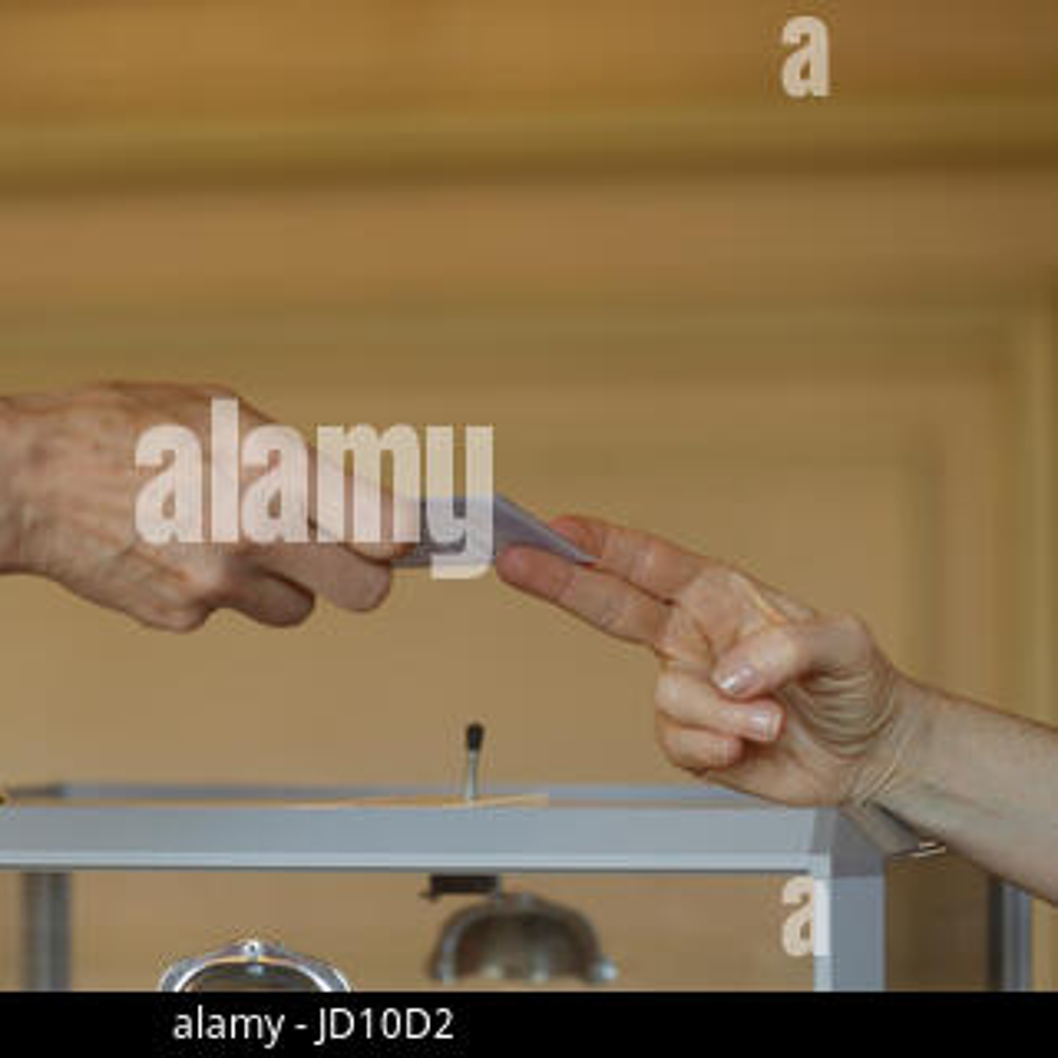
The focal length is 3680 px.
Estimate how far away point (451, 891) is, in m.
1.482
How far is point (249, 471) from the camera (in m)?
1.479
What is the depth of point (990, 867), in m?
1.708
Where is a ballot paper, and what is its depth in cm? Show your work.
Position in the image: (484, 533)
Endpoints: (421, 530), (596, 560)
Size in pixels = √((596 - 421)² + (560 - 530)²) = 178 px
Actual size ≈ 7.3 cm
Depth = focal length × actual size / size in pixels = 3680 × 7.3 / 178 = 150.9 cm
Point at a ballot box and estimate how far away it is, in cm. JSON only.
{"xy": [299, 894], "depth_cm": 150.0}
